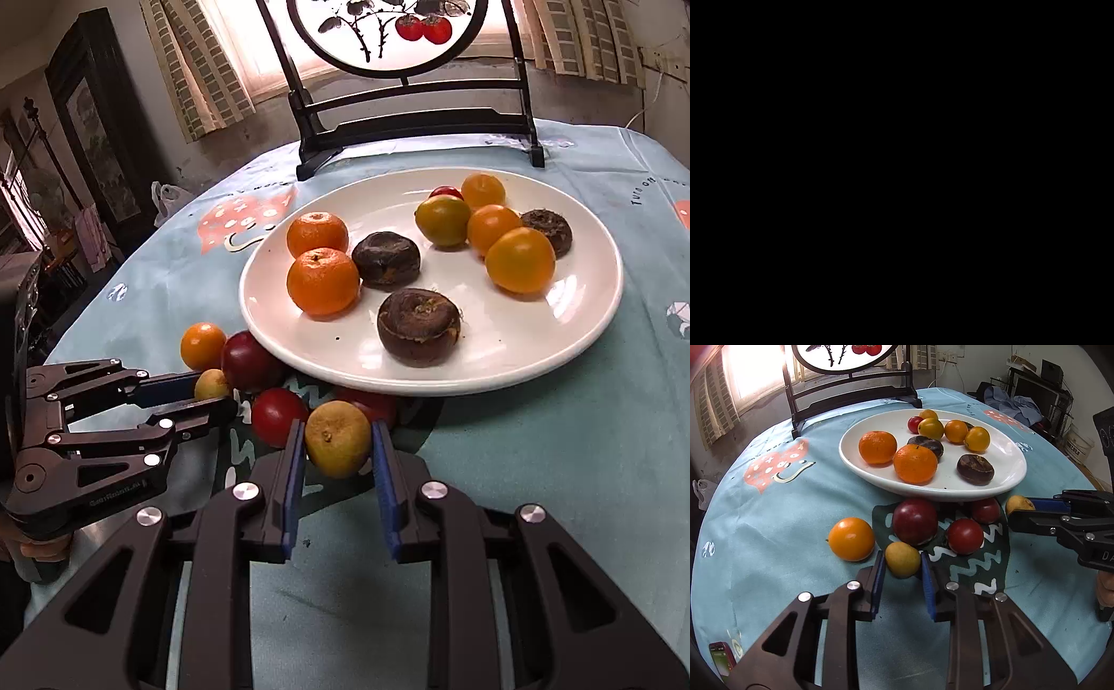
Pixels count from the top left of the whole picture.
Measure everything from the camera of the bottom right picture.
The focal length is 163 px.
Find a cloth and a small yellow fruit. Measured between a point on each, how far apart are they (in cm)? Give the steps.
Cloth: pixel (782, 515), depth ≈ 15.7 cm
Small yellow fruit: pixel (902, 563), depth ≈ 11.3 cm
Difference in the image plane ≈ 14.6 cm
Depth difference = 15.7 − 11.3 = 4.4 cm
Straight-line distance = √(difference in the image plane² + depth difference²) = √(14.6² + 4.4²) = 15.2 cm
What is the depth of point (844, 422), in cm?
30.8
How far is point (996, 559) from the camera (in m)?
0.126
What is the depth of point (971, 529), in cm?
12.1
